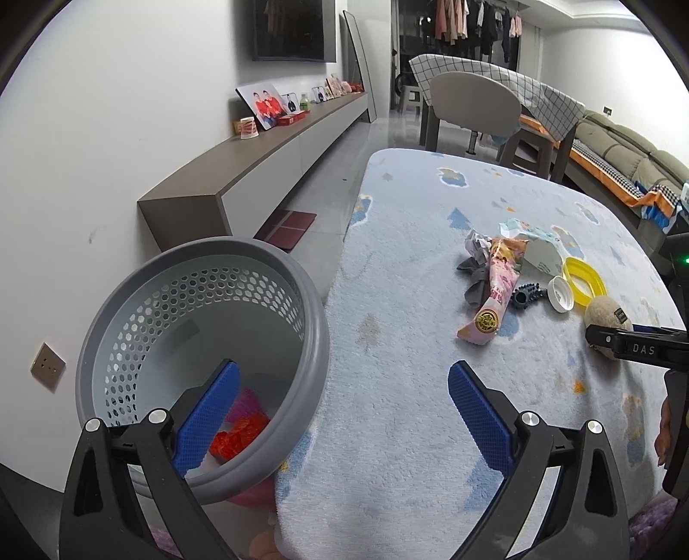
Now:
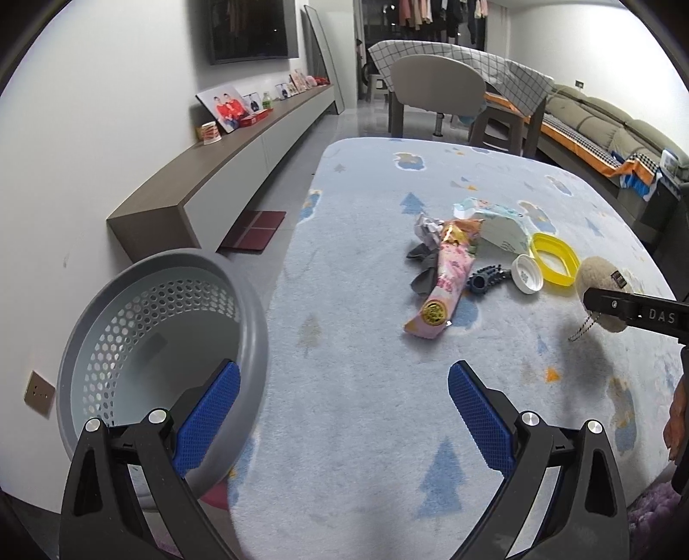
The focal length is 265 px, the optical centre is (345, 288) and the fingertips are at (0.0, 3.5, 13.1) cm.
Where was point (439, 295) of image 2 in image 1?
[492, 305]
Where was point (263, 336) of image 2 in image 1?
[325, 330]
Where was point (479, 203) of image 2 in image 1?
[522, 225]
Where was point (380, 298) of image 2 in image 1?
[434, 305]
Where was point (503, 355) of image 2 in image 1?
[539, 365]
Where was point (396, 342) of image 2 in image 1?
[450, 346]
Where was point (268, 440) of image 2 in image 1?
[326, 433]
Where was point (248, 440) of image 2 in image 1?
[305, 433]
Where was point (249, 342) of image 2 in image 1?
[315, 335]
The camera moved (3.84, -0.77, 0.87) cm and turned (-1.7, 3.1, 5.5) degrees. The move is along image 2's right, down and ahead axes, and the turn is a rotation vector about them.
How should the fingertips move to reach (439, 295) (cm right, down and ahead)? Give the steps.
Match in image 1: (492, 305)
Lens distortion: too large to triangulate
Depth by eye ≈ 18.4 cm
Right of the camera ≈ 6.9 cm
Down from the camera ≈ 0.5 cm
Offset = (right, down, depth) - fingertips = (6.9, 0.5, 18.4) - (0.0, 3.5, 13.1) = (6.9, -3.0, 5.3) cm
Is that point where the fingertips would close? no
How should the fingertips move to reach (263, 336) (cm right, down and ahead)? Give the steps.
Match in image 1: (325, 330)
Lens distortion: too large to triangulate
Depth by eye ≈ 18.6 cm
Right of the camera ≈ -6.0 cm
Down from the camera ≈ 3.5 cm
Offset = (right, down, depth) - fingertips = (-6.0, 3.5, 18.6) - (0.0, 3.5, 13.1) = (-6.0, 0.0, 5.5) cm
Is that point where the fingertips would close? no
